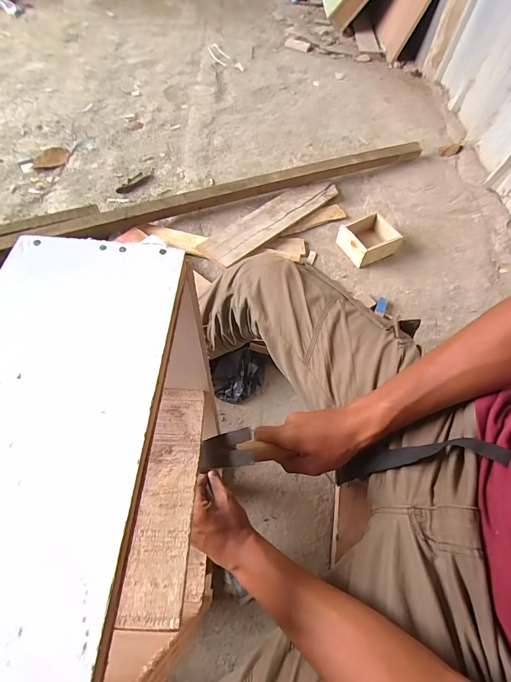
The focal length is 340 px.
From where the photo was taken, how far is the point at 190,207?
1043 millimetres

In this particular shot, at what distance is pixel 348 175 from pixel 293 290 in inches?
33.40

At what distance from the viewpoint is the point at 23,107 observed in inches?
54.57

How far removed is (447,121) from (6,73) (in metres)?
1.899

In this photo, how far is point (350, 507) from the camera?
481 millimetres

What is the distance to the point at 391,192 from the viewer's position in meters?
1.173

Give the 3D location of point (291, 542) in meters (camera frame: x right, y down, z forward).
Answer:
(0.067, 0.376, 0.642)

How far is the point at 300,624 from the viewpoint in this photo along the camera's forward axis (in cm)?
32.0

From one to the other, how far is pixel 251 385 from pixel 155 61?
168.4cm

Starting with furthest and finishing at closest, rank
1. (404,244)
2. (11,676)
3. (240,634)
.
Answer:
(404,244), (240,634), (11,676)

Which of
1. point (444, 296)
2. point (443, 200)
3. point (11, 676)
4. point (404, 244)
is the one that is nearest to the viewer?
point (11, 676)

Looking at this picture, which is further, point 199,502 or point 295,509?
point 295,509

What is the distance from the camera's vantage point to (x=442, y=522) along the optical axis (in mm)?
319

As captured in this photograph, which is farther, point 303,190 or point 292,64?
point 292,64

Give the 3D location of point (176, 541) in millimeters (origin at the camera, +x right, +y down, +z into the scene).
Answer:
(-67, 170, 292)

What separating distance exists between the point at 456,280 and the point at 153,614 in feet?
3.423

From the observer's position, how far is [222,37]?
173.5 cm

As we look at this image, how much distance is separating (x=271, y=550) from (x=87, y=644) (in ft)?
1.049

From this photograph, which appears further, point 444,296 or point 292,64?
point 292,64

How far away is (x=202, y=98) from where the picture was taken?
1.454 m

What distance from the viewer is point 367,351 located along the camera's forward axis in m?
0.470

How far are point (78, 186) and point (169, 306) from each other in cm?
120.2

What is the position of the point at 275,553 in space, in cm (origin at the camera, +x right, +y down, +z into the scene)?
(2.3, 24.0, 39.0)
